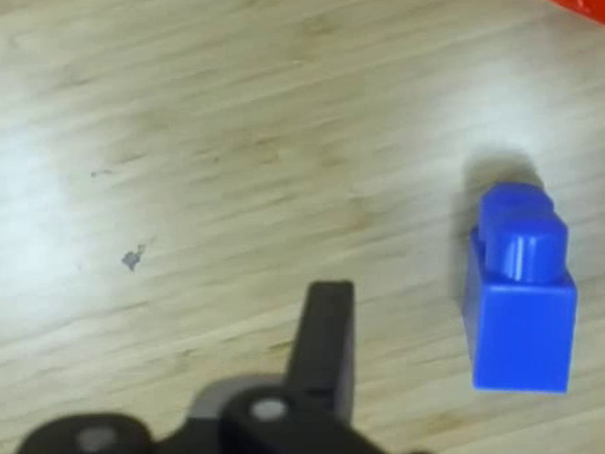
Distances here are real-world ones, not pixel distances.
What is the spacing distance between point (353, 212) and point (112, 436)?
0.263 metres

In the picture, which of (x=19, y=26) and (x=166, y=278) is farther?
(x=166, y=278)

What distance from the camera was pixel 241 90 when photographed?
35.8 cm

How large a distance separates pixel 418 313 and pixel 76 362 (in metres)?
0.136

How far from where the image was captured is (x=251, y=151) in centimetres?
36.5

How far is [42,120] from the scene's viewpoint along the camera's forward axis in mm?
370

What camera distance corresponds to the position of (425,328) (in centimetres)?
38.0

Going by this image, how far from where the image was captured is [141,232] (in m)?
0.380

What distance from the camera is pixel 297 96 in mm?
357

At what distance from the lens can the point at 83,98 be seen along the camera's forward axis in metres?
0.366

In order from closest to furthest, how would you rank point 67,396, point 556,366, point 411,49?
point 556,366 → point 411,49 → point 67,396

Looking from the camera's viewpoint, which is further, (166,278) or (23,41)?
(166,278)

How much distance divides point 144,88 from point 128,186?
0.124 ft

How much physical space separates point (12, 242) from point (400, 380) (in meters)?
0.158

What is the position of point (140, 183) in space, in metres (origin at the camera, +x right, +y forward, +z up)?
(-0.059, 0.374, 0.016)

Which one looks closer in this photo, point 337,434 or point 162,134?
point 337,434

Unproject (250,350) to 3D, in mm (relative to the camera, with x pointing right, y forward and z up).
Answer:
(-20, 390, -49)

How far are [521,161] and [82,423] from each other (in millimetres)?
269

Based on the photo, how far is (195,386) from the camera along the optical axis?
39.7 cm

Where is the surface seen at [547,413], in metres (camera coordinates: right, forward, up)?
(0.100, 0.385, -0.076)

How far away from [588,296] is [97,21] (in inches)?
8.26

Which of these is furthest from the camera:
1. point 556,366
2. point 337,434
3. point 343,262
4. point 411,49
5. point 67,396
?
point 67,396

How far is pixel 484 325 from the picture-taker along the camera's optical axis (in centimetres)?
31.1
